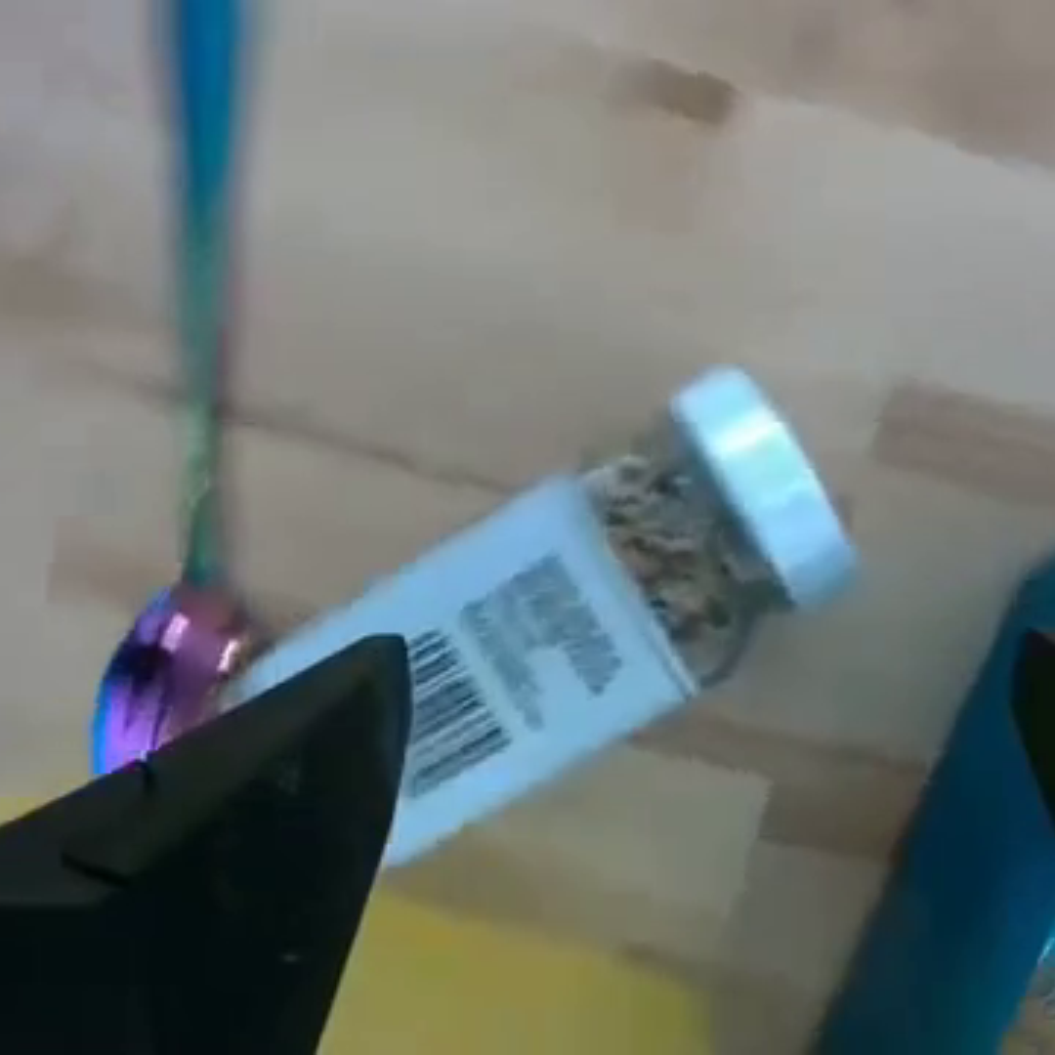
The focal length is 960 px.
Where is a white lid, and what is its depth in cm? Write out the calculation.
Position in the image: (745, 443)
Edges: (701, 379), (836, 588)
Apparent size = sqrt((836 - 701)**2 + (588 - 379)**2) = 249 px
True size ~ 4.0 cm
Depth = focal length * true size / apparent size = 960 * 4.0 / 249 = 15.4 cm
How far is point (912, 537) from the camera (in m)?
0.193
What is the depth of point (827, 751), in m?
0.200
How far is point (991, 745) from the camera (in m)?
0.178
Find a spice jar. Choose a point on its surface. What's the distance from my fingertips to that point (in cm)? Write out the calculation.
Where the fingertips would meet: at (738, 685), depth ~ 10.9 cm
Spice jar: at (587, 605), depth ~ 15.1 cm
Forward = object depth - fingertip depth = 15.1 - 10.9 = 4.2 cm
Right of the fingertips ~ -2.0 cm
Down from the fingertips ~ -0.6 cm
Distance = sqrt(forward**2 + right**2 + down**2) = sqrt(4.2**2 + (-2.0)**2 + (-0.6)**2) = 4.7 cm
